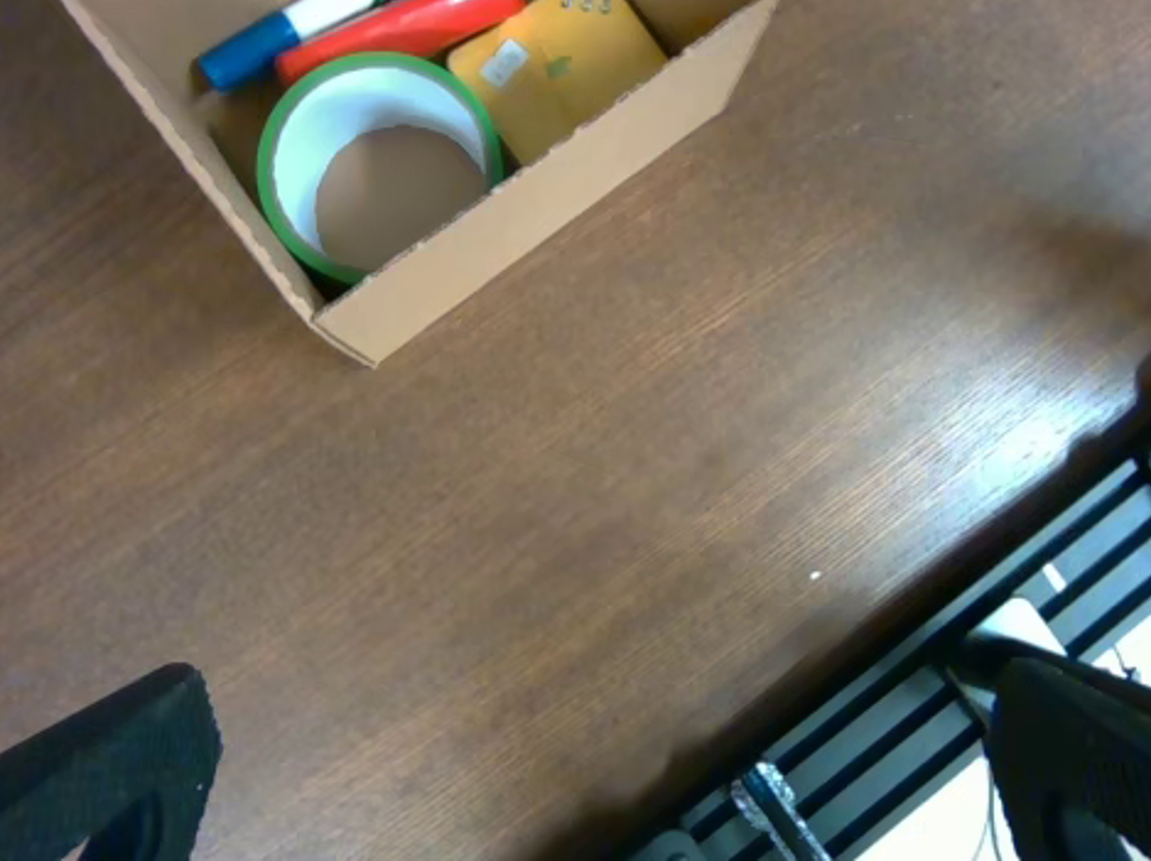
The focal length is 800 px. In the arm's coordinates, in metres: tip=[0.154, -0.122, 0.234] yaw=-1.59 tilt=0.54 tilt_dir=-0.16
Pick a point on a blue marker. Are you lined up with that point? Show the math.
Blue marker: pixel (236, 60)
Spot straight below the gripper: (562, 541)
Gap right in the picture ≈ -0.131 m
Gap up in the picture ≈ 0.188 m
Picture right, in the arm's axes = (cos(yaw), sin(yaw)) = (cos(-1.59), sin(-1.59)) = (-0.019, -1.000)
Picture up, in the arm's axes = (-sin(yaw), cos(yaw)) = (1.000, -0.019)
Move = gap right × picture right + gap up × picture up = -0.131 × (-0.019, -1.000) + 0.188 × (1.000, -0.019) = (0.190, 0.127) m
Target = tip + move = (0.154, -0.122) + (0.190, 0.127) = (0.344, 0.005) m
Distance to move = √(0.190² + 0.127²) = 0.229 m
Lined up (within 0.02 m)? 0.229 ≥ 0.02, so no
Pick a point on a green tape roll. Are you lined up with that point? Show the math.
Green tape roll: pixel (369, 91)
Spot straight below the gripper: (562, 541)
Gap right in the picture ≈ -0.079 m
Gap up in the picture ≈ 0.178 m
Picture right, in the arm's axes = (cos(yaw), sin(yaw)) = (cos(-1.59), sin(-1.59)) = (-0.019, -1.000)
Picture up, in the arm's axes = (-sin(yaw), cos(yaw)) = (1.000, -0.019)
Move = gap right × picture right + gap up × picture up = -0.079 × (-0.019, -1.000) + 0.178 × (1.000, -0.019) = (0.180, 0.076) m
Target = tip + move = (0.154, -0.122) + (0.180, 0.076) = (0.334, -0.046) m
Distance to move = √(0.180² + 0.076²) = 0.195 m
Lined up (within 0.02 m)? 0.195 ≥ 0.02, so no
